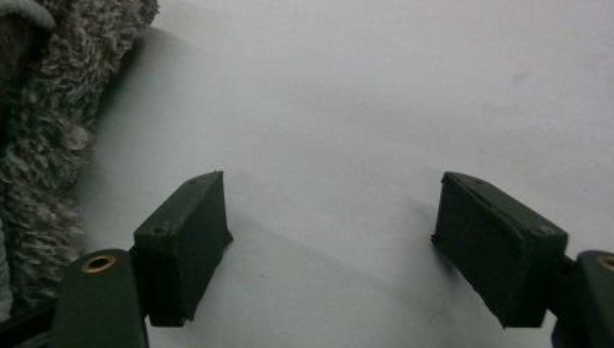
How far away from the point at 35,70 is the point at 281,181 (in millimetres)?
88

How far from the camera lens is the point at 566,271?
6.4cm

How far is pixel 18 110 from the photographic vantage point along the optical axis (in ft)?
0.315

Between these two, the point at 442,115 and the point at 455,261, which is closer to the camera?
the point at 455,261

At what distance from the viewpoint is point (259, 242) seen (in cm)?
11.2

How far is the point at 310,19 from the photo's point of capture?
16.1 cm

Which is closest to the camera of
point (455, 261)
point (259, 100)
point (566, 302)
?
point (566, 302)

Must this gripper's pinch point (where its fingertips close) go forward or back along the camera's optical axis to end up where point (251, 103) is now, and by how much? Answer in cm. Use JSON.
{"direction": "forward", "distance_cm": 2.7}

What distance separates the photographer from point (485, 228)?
74mm

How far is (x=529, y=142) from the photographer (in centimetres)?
12.8

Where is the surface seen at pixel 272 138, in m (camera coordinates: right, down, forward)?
(-0.014, -0.015, 0.132)

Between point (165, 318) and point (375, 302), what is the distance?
0.065m

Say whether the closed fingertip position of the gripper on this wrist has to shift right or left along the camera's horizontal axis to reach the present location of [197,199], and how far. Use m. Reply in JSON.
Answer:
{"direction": "left", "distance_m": 0.035}

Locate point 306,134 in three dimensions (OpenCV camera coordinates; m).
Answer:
(0.000, -0.017, 0.132)

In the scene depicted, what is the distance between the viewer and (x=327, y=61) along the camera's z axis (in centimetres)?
15.0

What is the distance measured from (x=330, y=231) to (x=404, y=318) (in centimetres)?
3.7

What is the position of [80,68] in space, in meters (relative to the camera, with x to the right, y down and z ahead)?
(-0.078, -0.036, 0.108)

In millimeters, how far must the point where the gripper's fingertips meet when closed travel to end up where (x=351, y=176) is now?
15

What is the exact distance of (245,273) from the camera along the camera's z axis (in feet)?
0.351

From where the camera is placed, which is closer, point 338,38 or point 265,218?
point 265,218

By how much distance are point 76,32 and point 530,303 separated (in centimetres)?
15.5

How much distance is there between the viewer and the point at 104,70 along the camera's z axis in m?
0.120

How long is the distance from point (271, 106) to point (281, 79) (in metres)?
0.016

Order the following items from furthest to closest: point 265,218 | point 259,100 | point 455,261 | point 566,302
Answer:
point 259,100, point 265,218, point 455,261, point 566,302

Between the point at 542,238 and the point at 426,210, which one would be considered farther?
the point at 426,210

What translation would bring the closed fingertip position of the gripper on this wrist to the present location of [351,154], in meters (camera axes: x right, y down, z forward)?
(0.009, -0.014, 0.015)

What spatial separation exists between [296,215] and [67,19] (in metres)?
0.105
